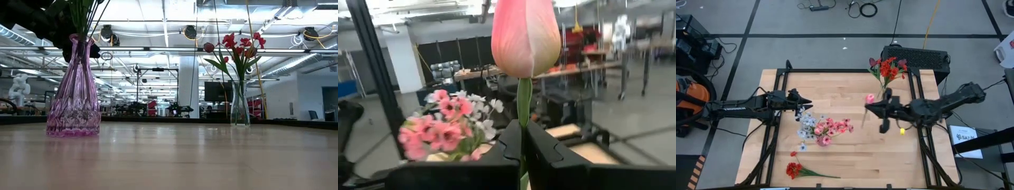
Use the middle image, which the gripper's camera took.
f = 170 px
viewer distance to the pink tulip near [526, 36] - 8 cm.
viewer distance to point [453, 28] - 442 cm.
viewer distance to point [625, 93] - 353 cm.
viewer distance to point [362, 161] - 234 cm.
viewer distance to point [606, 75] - 387 cm.
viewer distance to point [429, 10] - 399 cm.
